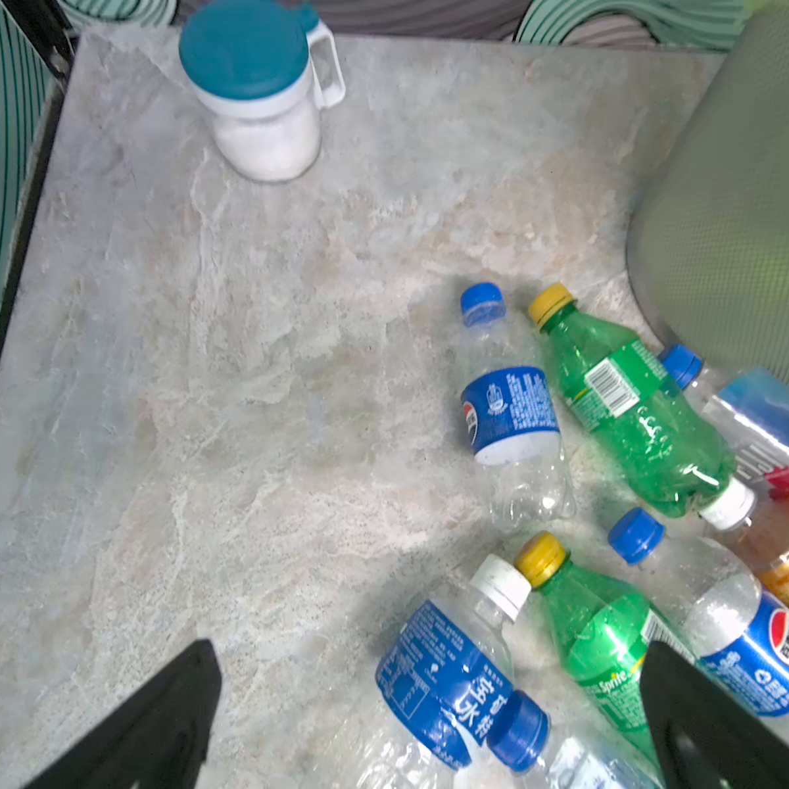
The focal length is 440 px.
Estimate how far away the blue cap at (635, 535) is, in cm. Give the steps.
Actual size ≈ 2.9 cm
Endpoints: (618, 553), (653, 517)
Size in pixels = √((653 − 618)² + (553 − 517)²) = 50 px
Depth = focal length × actual size / size in pixels = 440 × 2.9 / 50 = 25.5 cm
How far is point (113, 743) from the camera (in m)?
0.065
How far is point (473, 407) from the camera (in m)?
0.279
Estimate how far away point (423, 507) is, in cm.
29.8
